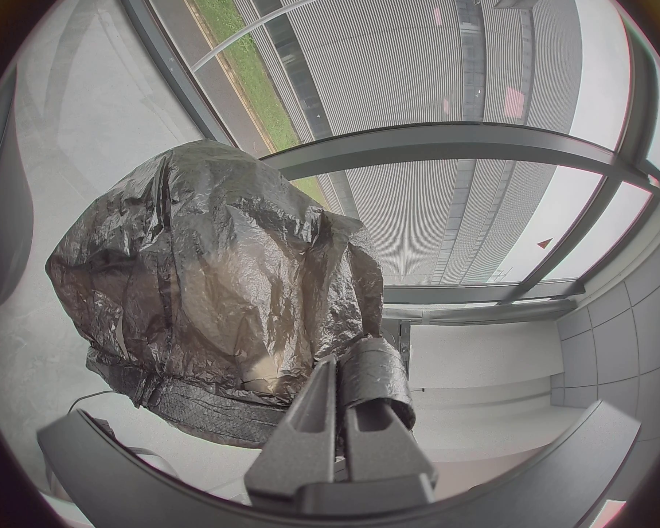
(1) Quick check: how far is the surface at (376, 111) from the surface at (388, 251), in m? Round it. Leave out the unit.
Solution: 0.85
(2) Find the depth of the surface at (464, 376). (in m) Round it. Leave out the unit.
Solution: 1.68
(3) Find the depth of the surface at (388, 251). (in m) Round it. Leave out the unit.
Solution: 1.22
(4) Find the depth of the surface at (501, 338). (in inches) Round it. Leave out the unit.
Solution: 65
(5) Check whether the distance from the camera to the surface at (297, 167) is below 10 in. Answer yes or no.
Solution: No
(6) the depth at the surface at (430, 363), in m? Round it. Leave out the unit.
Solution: 1.85
